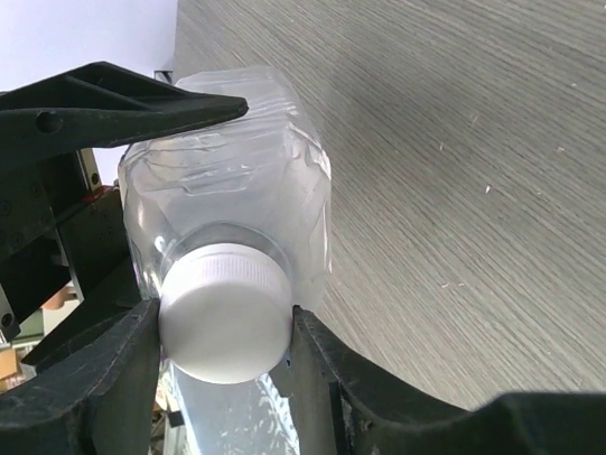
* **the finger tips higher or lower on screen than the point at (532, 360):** higher
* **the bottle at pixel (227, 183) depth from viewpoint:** 0.167 m
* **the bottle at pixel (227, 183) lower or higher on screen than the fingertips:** higher
